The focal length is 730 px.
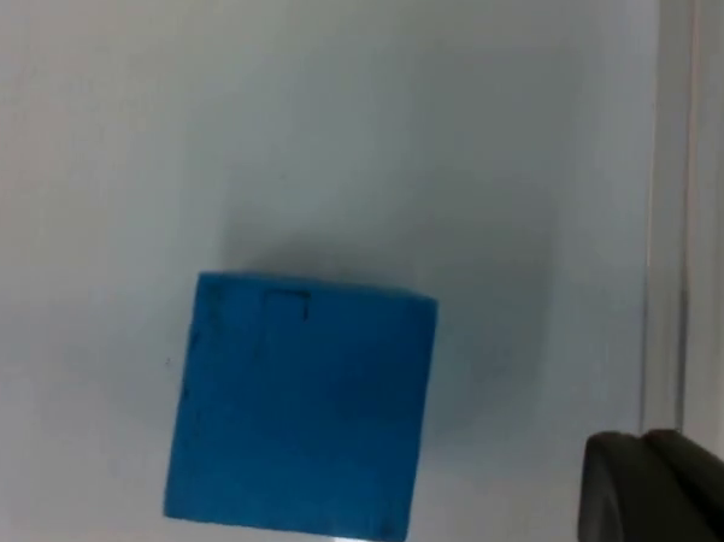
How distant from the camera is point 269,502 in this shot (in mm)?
140

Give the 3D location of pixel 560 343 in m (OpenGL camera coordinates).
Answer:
(0.052, -0.019, -0.193)

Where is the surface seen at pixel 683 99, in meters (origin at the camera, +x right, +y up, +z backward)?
(0.084, 0.045, -0.195)

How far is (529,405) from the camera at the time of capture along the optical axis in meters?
0.19

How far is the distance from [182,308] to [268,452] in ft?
0.22

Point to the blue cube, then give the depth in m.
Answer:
(299, 404), 0.140 m

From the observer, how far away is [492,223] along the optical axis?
194mm

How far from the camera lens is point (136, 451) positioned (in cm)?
19.3

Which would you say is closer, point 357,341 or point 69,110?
point 357,341

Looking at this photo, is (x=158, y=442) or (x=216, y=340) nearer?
(x=216, y=340)

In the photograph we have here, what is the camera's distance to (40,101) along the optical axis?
0.20 meters

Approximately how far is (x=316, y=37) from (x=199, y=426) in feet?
0.36

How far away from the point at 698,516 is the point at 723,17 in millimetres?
153

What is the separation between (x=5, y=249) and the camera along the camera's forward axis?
194mm

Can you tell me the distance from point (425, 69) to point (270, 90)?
41 millimetres

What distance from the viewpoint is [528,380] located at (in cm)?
19.3

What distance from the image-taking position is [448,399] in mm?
193
